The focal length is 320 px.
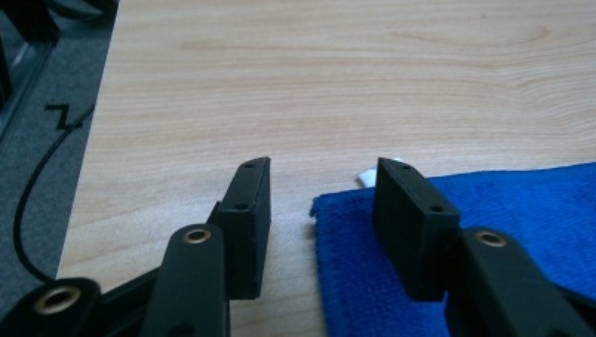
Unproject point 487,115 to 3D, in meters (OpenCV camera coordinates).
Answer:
(0.091, -0.026, 0.155)

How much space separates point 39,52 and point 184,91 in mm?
1214

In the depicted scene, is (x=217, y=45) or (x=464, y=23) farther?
(x=464, y=23)

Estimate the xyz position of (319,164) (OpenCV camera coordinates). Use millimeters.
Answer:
(9, -2, 134)

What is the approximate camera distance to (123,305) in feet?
0.204

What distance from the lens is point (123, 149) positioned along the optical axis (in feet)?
0.430

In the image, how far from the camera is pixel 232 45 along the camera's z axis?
17.0 cm

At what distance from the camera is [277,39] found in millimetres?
176

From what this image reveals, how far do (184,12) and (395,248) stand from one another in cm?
17.3

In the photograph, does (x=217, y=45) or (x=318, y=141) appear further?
(x=217, y=45)

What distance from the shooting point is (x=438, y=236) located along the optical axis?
2.87 inches

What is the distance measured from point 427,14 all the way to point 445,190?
130mm

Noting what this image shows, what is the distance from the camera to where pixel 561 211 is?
0.411 ft

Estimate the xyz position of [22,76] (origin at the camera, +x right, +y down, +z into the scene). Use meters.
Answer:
(-0.836, -0.279, 0.954)

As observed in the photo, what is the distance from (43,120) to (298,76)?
1020 millimetres

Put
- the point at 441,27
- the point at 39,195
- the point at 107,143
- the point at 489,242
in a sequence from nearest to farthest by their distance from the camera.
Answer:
1. the point at 489,242
2. the point at 107,143
3. the point at 441,27
4. the point at 39,195

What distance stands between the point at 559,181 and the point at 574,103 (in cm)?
5.9

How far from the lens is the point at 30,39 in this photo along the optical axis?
1.022m

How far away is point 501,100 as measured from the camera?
162 mm

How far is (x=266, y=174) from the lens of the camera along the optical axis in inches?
3.72

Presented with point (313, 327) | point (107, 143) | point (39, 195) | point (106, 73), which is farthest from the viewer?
point (39, 195)

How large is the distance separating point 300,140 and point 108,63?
0.105m

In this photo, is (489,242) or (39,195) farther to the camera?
(39,195)
